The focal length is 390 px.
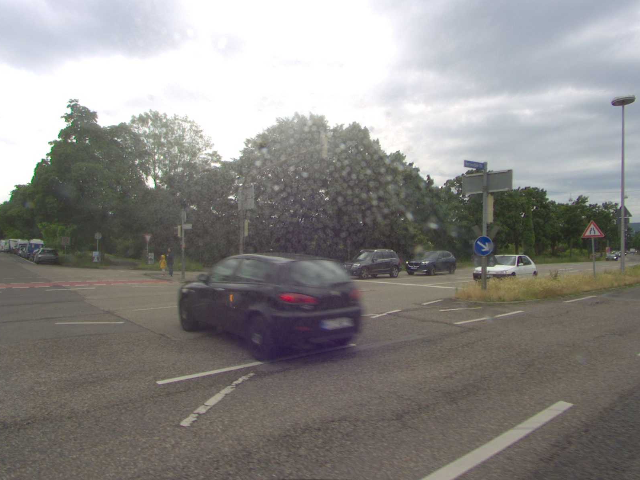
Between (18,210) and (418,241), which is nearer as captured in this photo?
(418,241)

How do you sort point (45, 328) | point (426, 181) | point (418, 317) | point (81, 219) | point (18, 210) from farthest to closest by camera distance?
point (18, 210), point (426, 181), point (81, 219), point (418, 317), point (45, 328)

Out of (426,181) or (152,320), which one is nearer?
(152,320)

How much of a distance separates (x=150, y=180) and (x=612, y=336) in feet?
123

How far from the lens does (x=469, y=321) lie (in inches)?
339

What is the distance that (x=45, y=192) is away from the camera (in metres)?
34.0

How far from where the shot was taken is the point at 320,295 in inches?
189

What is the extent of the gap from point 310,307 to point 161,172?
4497cm

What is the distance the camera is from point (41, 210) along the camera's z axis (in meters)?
34.7

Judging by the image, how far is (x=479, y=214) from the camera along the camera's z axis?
54.4 m

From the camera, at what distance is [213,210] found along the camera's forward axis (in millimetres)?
37016

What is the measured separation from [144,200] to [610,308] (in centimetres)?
3717

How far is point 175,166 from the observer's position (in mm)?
38931

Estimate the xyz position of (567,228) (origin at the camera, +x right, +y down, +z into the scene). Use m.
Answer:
(44.38, -1.97, 71.77)

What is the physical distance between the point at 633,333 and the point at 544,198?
7096cm

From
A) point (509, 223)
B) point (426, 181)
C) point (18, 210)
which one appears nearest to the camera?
point (426, 181)

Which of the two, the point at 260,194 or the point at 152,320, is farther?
the point at 260,194

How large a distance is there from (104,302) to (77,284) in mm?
6695

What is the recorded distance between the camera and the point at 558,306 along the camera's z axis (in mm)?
11355

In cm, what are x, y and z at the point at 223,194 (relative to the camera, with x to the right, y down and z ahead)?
(-915, -419, 3714)

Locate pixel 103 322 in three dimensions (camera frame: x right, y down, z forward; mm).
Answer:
(-4506, 1647, 8014)

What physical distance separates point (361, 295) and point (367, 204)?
106 ft

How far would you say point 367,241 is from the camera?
42.1m
